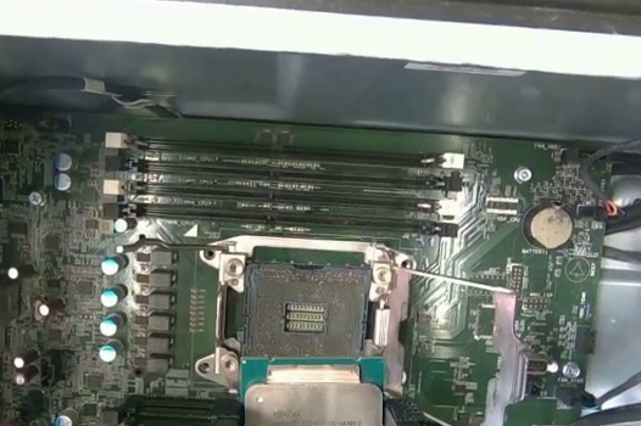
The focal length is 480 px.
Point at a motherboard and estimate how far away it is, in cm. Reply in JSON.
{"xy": [176, 253], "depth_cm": 23.2}
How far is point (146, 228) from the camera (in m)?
0.231
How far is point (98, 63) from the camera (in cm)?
15.0
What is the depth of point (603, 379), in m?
0.256
